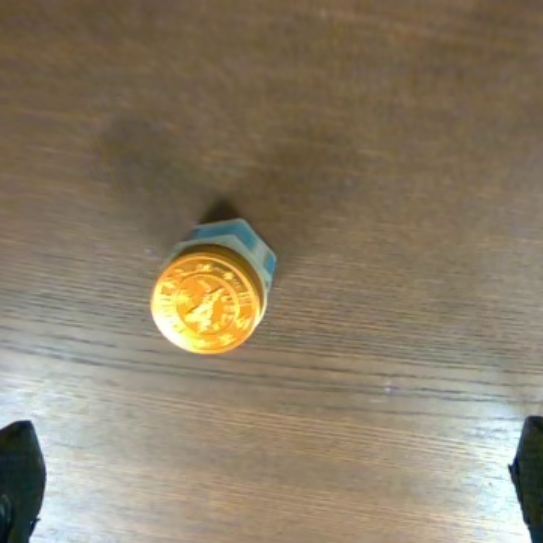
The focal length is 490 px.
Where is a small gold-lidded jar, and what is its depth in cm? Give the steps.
Pixel: (210, 296)
Opposite edges: (169, 260), (264, 313)
Apparent span = √((264 − 169)² + (313 − 260)²) = 109 px
Actual span ≈ 3.8 cm
Distance = focal length × actual span ÷ apparent span = 490 × 3.8 ÷ 109 = 17.1 cm
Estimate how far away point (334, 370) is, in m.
0.235
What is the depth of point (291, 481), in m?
0.258
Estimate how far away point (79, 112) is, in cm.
20.5
